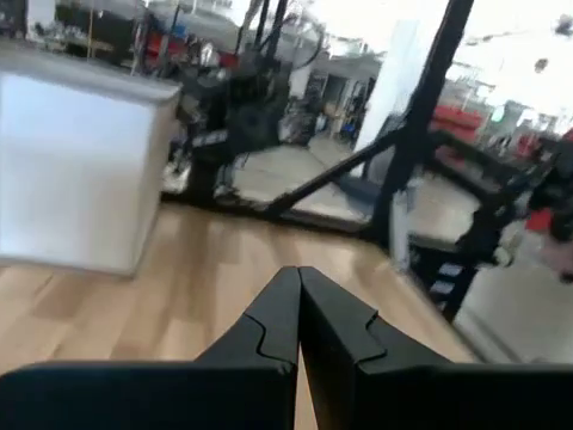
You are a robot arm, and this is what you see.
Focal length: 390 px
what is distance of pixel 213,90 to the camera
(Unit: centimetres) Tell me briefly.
Somewhere near 58.1 cm.
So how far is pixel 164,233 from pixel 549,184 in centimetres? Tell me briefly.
Just about 74.2 cm.
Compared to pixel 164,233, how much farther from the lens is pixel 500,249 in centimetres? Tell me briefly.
Approximately 27.8 cm.
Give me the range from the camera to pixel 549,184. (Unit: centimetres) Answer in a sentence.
It's roughly 78.6 cm from the lens.
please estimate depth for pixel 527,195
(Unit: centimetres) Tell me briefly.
Close to 82.3 cm.
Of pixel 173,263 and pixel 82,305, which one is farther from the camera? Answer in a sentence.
Pixel 173,263 is further away.
